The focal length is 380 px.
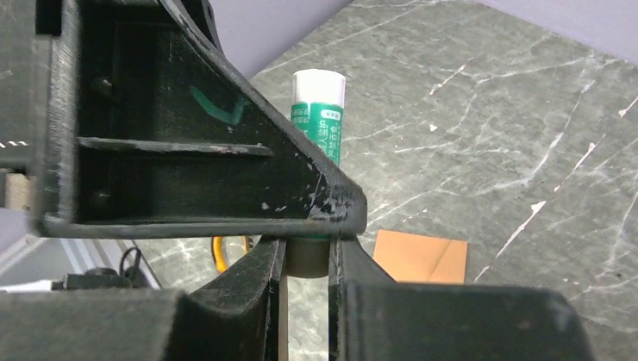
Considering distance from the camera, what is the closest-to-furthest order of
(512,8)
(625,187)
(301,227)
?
(301,227) → (625,187) → (512,8)

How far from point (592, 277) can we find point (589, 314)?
42 millimetres

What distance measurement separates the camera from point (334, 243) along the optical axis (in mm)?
114

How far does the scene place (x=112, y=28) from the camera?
104mm

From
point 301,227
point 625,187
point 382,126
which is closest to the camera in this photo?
point 301,227

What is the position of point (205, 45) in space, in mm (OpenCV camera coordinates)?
(-32, -38, 106)

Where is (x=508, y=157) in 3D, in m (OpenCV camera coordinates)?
(0.257, -0.032, 0.498)

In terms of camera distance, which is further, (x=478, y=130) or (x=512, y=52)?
(x=512, y=52)

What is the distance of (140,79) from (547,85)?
0.595 meters

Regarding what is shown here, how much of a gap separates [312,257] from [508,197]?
0.424m

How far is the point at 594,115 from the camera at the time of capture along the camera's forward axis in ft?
1.642

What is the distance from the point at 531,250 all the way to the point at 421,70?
329 mm

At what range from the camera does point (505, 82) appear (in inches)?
22.08

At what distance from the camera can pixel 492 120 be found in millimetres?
533

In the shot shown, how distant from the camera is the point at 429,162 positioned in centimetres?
52.0

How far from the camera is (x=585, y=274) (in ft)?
1.332

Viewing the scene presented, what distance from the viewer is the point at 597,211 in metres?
0.436

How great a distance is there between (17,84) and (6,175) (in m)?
0.024

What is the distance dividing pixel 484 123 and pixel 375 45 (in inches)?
9.81

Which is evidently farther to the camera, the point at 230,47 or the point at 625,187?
the point at 230,47

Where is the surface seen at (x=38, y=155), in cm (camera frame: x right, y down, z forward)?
(-6.9, -0.6, 9.3)

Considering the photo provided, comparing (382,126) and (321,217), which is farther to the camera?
(382,126)

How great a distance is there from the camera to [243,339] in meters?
0.052
